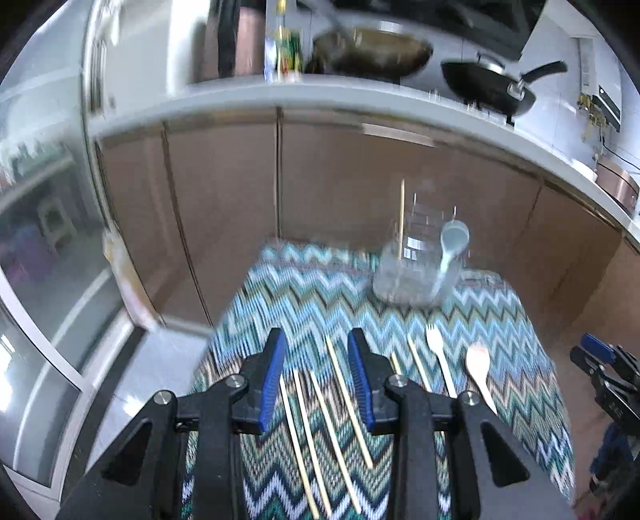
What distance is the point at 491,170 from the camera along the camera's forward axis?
35.7 centimetres

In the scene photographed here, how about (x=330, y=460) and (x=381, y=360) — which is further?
(x=330, y=460)

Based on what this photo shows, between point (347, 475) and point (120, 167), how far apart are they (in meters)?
0.76

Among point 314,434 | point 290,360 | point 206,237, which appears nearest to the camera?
point 314,434

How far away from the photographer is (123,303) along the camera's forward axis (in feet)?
2.73

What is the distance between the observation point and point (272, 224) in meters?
0.50

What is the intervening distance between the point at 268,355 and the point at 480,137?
46.9 centimetres

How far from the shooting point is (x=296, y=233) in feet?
1.68

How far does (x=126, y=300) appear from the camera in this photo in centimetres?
74.7

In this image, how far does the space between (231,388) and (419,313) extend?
385mm

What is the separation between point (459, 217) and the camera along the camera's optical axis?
436 mm

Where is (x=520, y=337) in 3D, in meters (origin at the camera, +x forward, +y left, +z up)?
(0.344, -0.399, -0.133)

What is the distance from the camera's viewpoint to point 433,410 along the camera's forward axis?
0.212 ft

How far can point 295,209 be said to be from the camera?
0.48 metres

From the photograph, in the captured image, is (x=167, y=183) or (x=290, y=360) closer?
(x=290, y=360)

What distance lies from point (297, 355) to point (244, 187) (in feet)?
1.09

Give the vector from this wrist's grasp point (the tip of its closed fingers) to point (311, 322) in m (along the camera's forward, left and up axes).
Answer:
(0.237, 0.009, -0.045)

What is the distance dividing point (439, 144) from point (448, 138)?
0.02 m

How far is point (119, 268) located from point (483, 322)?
1064 millimetres

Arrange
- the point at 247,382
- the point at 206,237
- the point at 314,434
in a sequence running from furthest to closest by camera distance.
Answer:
the point at 206,237
the point at 314,434
the point at 247,382

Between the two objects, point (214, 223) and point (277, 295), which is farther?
point (214, 223)

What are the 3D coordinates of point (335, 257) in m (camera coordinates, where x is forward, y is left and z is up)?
(0.501, -0.038, 0.023)

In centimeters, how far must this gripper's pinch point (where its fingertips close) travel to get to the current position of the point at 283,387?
19.5

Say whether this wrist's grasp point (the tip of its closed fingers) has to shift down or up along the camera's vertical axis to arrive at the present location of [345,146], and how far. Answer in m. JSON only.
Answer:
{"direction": "up", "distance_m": 0.246}

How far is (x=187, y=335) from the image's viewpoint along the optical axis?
0.85 meters

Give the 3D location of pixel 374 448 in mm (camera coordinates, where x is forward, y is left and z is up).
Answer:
(224, -66, -208)

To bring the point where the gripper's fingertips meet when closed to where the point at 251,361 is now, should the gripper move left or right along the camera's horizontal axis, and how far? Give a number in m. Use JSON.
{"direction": "left", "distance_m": 0.025}
